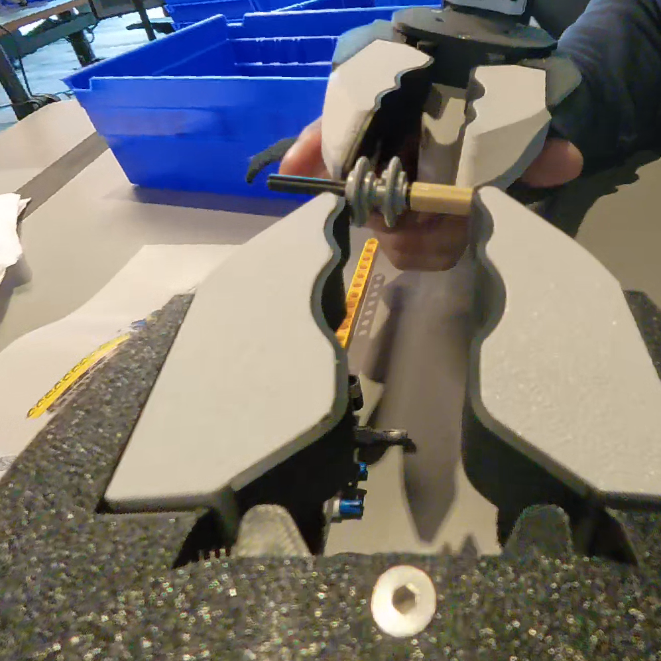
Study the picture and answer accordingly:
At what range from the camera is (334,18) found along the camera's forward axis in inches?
19.81

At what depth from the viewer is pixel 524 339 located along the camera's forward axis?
8.1 cm

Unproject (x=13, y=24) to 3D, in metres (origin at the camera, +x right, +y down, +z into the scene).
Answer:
(-1.246, -1.224, 2.144)

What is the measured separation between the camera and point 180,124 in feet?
1.36

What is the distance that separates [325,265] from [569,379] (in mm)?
48

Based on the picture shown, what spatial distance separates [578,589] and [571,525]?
0.049ft

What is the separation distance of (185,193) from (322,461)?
438 mm

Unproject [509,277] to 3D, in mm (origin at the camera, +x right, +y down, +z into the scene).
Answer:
(32, -10, 93)

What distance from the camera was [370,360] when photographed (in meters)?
0.28

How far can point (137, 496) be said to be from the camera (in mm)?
71

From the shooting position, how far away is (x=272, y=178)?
14.6 cm

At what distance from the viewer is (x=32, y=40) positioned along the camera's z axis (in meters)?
2.33

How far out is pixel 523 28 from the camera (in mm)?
215

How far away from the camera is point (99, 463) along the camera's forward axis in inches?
2.94

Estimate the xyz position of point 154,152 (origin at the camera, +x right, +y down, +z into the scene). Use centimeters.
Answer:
(-14.5, -15.2, 45.4)
